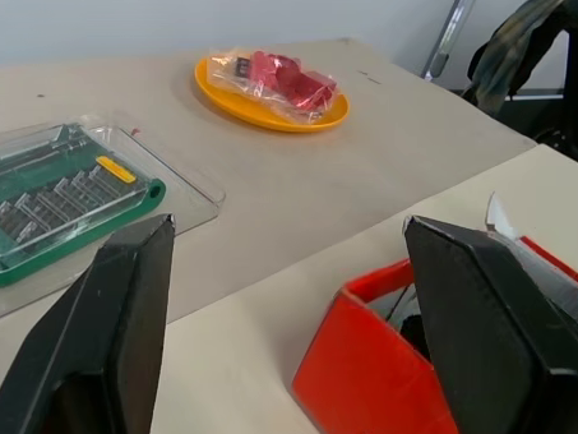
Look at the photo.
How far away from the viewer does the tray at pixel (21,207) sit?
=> roughly 31.5 cm
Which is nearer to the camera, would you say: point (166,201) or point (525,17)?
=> point (166,201)
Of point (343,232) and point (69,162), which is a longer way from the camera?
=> point (343,232)
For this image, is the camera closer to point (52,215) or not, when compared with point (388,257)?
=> yes
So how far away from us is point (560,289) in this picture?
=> roughly 27.8 cm
